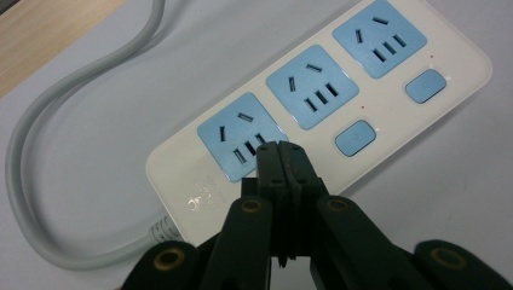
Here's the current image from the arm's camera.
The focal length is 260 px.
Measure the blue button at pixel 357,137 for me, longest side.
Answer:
close to 17 mm
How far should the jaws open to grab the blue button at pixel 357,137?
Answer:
It's about 12 mm across.
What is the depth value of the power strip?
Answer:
It's roughly 126 mm from the lens.
